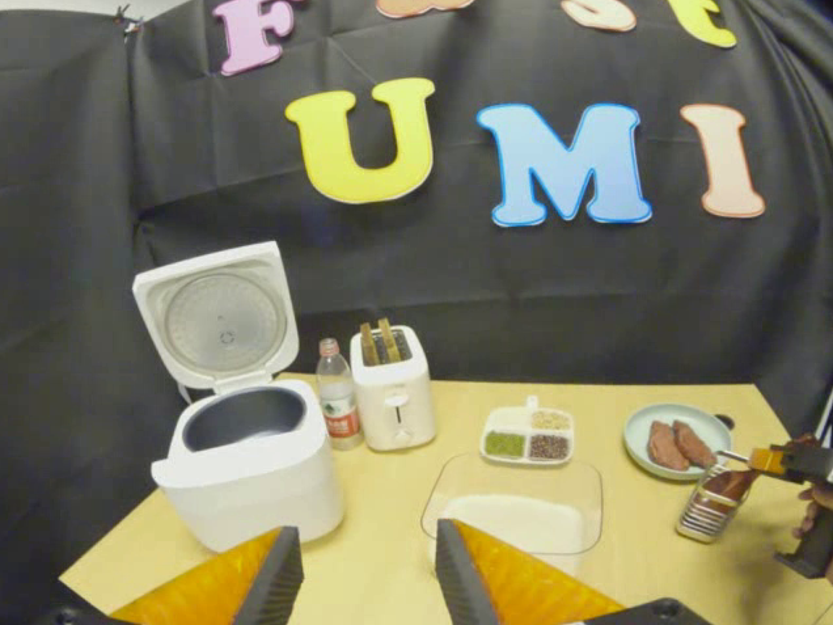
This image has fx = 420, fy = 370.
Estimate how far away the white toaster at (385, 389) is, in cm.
77.8
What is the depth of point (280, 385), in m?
0.786
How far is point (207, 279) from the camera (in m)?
0.691
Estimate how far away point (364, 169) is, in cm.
93.8
